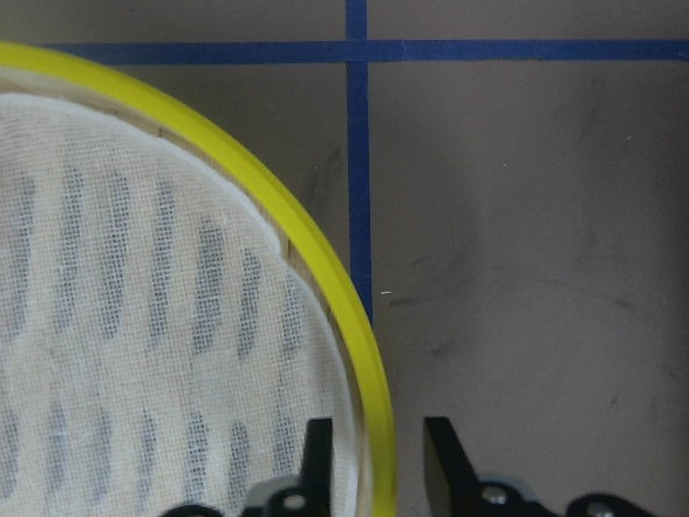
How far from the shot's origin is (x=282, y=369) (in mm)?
170

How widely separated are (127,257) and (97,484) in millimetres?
74

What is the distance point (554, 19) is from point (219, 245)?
0.651ft

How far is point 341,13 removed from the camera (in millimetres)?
250

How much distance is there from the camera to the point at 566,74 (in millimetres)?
260

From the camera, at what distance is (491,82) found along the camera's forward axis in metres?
0.257

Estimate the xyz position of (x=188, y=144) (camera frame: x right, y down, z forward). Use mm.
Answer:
(-47, -35, 164)

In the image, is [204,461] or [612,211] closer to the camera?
[204,461]

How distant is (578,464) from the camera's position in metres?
0.271

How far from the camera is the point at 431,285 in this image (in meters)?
0.260

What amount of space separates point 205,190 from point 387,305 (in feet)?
0.386

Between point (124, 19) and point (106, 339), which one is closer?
point (106, 339)

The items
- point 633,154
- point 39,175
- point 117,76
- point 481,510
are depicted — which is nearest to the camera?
point 481,510

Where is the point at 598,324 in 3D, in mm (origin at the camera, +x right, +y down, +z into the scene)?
(125, 32, 268)

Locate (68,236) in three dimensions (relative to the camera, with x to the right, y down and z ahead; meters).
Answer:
(-0.091, -0.007, 0.177)

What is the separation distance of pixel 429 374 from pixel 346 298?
5.26 inches

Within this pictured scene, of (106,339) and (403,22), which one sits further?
(403,22)

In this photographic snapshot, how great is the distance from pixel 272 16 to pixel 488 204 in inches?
5.26

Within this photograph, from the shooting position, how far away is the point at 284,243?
0.170 meters

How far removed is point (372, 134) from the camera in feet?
0.833

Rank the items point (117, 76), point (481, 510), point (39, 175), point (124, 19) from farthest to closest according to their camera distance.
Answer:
point (124, 19)
point (39, 175)
point (117, 76)
point (481, 510)

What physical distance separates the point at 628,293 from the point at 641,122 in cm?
8.4

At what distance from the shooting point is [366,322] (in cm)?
14.4
